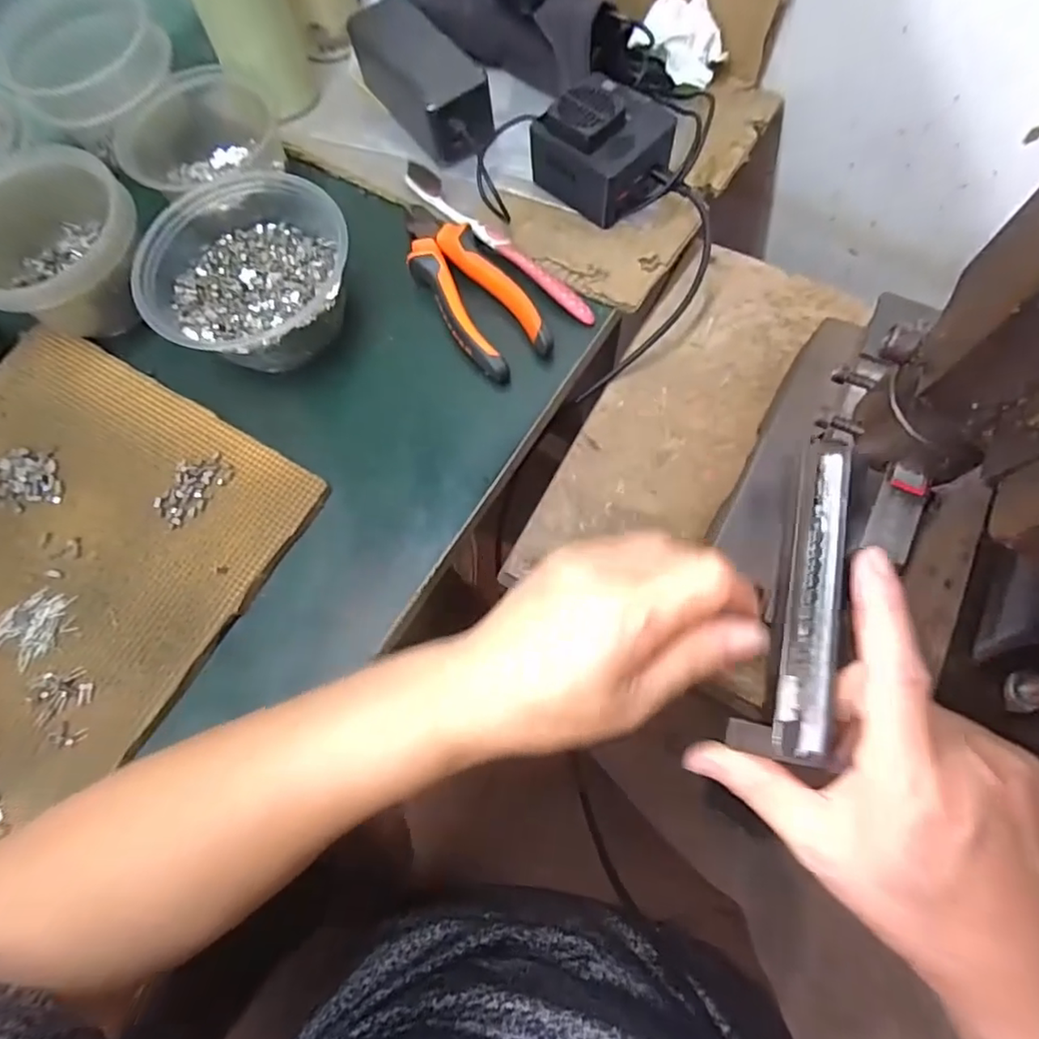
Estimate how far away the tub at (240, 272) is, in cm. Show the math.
Opposite edges: (131, 272), (345, 272)
Real size across the line of sight ≈ 14.9 cm
Size in pixels = 345 − 131 = 214 px
Focal length ≈ 580 px
Distance = focal length × real size / size in pixels = 580 × 14.9 / 214 = 40.4 cm
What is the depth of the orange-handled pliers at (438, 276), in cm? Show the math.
Opposite edges: (408, 214), (509, 374)
Real size across the line of sight ≈ 13.4 cm
Size in pixels = √((509 − 408)² + (374 − 214)²) = 189 px
Distance = focal length × real size / size in pixels = 580 × 13.4 / 189 = 41.1 cm
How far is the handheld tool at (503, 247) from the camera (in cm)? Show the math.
Opposite edges: (406, 169), (592, 326)
Real size across the line of sight ≈ 17.4 cm
Size in pixels = √((592 − 406)² + (326 − 169)²) = 243 px
Distance = focal length × real size / size in pixels = 580 × 17.4 / 243 = 41.5 cm
